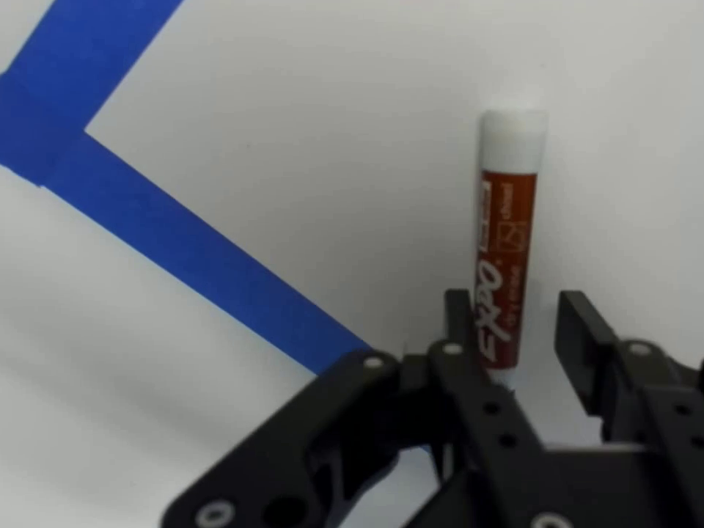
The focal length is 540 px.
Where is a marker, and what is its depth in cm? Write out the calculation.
Location: (512, 129)
Endpoints: (477, 243), (529, 249)
Size in the image = √((529 − 477)² + (249 − 243)²) = 52 px
Actual size ≈ 1.7 cm
Distance = focal length × actual size / size in the image = 540 × 1.7 / 52 = 17.7 cm
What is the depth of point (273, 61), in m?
0.152
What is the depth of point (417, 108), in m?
0.161
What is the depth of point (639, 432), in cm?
10.1
